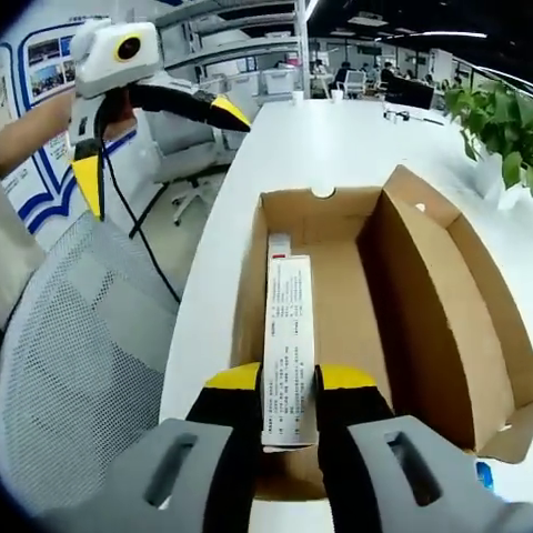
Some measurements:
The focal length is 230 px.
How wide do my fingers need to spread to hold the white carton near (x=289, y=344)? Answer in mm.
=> ~26 mm
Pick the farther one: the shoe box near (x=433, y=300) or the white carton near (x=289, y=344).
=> the shoe box
